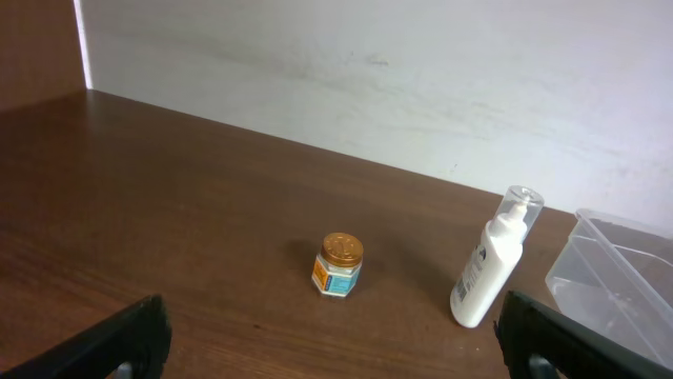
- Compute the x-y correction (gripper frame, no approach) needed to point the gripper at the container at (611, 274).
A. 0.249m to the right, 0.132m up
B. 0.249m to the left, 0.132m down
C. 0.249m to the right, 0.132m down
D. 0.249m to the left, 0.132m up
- C
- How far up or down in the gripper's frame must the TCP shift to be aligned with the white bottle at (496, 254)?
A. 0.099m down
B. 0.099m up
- A
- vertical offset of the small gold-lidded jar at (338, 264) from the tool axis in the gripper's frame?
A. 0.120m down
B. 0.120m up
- A
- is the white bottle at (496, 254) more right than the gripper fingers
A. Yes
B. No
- A
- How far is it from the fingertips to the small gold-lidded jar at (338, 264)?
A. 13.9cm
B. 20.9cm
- B
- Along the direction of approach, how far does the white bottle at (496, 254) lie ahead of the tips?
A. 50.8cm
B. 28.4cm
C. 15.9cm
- C
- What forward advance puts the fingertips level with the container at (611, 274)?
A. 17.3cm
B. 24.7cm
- A
